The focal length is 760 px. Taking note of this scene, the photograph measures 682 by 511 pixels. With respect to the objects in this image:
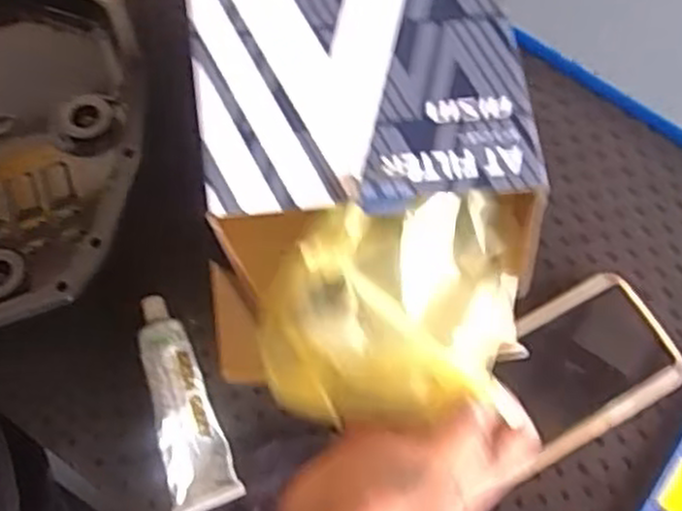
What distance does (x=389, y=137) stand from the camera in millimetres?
454

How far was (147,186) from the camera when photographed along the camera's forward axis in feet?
1.75

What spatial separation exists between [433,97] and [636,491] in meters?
0.28

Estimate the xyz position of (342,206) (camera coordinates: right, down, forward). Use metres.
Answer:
(0.000, -0.028, 0.431)

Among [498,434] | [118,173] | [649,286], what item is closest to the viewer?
[498,434]

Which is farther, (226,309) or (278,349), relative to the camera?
(226,309)

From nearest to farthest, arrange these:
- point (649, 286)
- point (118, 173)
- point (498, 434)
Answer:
point (498, 434) → point (118, 173) → point (649, 286)

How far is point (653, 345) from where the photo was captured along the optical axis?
1.770ft

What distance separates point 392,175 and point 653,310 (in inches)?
9.23

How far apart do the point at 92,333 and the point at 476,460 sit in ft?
0.90

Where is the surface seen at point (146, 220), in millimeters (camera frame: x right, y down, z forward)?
(-139, -25, 531)

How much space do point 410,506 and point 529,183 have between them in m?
0.20

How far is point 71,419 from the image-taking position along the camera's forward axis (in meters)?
0.49

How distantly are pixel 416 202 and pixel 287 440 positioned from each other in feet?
0.58

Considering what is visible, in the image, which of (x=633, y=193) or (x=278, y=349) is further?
(x=633, y=193)

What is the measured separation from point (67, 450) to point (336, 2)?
13.18 inches

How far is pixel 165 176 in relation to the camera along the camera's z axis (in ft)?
1.76

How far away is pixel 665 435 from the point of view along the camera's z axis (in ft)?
1.73

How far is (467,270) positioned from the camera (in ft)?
1.50

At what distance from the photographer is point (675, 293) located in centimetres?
56.6

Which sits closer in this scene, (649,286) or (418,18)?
(418,18)

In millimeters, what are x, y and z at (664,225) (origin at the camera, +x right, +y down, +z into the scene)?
(232, -21, 585)

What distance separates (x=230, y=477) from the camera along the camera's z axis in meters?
0.48
